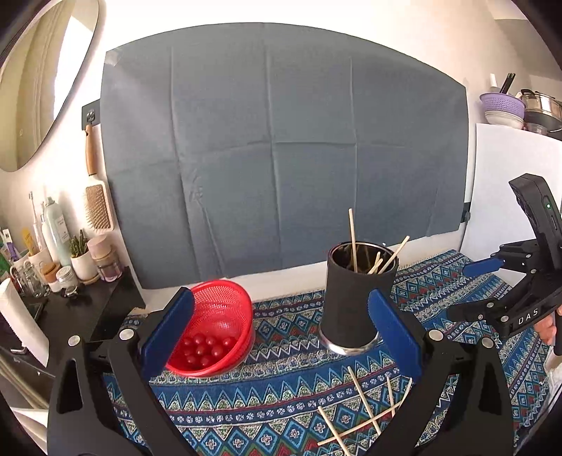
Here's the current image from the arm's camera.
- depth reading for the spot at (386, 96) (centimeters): 44
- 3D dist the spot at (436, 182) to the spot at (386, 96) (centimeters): 34
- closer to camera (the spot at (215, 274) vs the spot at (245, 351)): spot at (245, 351)
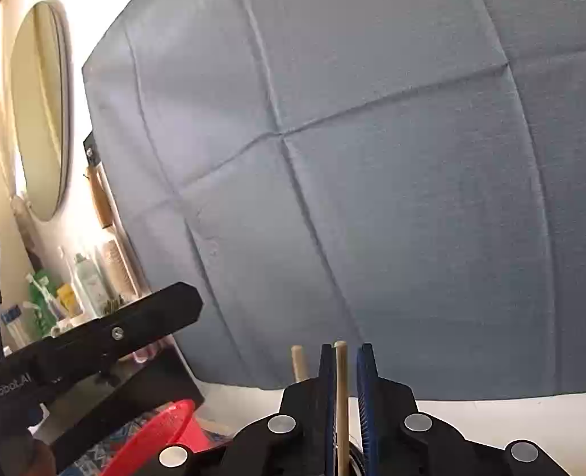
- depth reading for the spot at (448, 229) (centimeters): 26
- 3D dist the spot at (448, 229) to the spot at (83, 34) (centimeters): 68
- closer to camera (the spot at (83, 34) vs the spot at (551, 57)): spot at (551, 57)
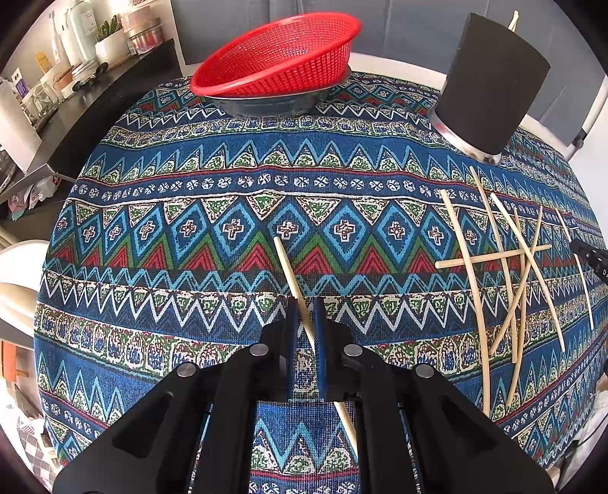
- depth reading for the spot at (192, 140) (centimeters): 19
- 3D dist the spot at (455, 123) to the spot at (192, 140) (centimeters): 28
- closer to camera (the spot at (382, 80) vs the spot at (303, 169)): spot at (303, 169)
